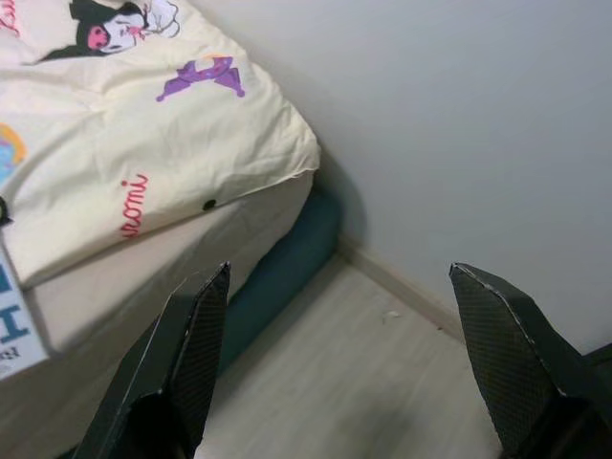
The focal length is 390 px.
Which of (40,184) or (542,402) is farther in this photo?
(40,184)

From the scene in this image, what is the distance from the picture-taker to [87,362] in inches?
18.68

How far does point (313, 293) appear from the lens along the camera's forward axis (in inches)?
34.83

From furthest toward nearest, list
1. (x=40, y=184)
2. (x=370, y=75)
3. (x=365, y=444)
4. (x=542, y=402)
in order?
1. (x=365, y=444)
2. (x=370, y=75)
3. (x=40, y=184)
4. (x=542, y=402)

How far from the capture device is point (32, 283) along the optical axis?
1.518ft

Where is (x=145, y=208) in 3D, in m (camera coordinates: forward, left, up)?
(0.492, 0.201, 0.027)

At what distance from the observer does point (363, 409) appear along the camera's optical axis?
786 millimetres

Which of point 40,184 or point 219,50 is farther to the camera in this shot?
point 219,50

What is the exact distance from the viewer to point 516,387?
78 millimetres

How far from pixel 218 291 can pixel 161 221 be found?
441mm

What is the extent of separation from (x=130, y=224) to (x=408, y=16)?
415mm

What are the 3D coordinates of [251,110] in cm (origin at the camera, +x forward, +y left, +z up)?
(55.8, 7.9, 17.0)

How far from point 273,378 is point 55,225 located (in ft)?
1.677

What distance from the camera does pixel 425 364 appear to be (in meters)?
0.817

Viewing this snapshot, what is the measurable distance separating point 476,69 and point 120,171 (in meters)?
0.452

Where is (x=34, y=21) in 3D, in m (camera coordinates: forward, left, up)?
(0.672, 0.463, 0.357)

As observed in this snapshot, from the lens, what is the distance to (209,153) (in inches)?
20.95

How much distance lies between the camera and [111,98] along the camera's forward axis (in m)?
0.565

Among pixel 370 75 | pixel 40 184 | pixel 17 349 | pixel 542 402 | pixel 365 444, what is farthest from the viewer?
pixel 365 444

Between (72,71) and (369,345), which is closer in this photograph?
(72,71)

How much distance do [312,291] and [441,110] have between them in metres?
0.499

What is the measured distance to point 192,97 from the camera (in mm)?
548

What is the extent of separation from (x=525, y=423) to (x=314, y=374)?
0.782 m
